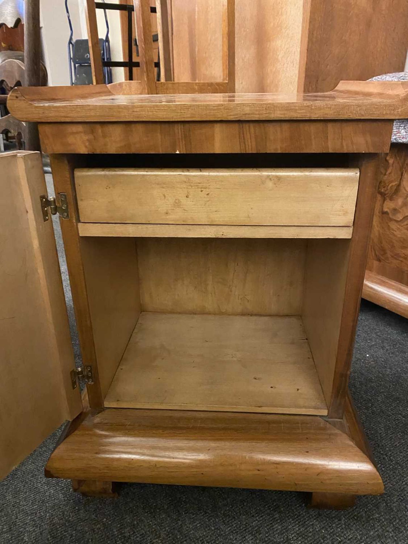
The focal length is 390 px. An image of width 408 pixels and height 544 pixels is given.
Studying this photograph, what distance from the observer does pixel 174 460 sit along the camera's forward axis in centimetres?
54

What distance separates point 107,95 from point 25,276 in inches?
14.9

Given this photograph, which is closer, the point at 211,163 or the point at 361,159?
the point at 361,159

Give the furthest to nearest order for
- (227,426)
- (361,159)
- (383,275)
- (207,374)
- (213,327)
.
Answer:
1. (383,275)
2. (213,327)
3. (207,374)
4. (227,426)
5. (361,159)

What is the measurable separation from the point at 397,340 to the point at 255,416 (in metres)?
0.55

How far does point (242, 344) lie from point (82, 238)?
422 mm

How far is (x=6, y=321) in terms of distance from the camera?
498mm

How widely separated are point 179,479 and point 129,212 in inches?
14.7

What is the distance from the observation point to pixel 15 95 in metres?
0.43

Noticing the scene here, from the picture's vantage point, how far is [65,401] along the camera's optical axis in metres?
0.61

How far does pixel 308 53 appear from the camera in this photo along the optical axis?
35.4 inches

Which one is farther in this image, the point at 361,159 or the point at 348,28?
the point at 348,28

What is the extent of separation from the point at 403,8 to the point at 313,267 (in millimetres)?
723

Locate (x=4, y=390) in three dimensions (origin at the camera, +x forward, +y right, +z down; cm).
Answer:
(51, -26, 15)

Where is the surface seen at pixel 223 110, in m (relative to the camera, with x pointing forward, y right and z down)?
(0.43, 0.02, -0.18)

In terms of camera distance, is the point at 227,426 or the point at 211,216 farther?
the point at 227,426

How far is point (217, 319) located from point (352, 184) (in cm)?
52

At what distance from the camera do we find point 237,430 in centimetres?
59

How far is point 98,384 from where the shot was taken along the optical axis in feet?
2.05

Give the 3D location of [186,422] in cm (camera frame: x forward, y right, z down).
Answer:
(61, -3, 23)

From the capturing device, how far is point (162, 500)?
0.59m

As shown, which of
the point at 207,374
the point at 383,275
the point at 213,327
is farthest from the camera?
the point at 383,275

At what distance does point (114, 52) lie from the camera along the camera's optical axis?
3.55 m
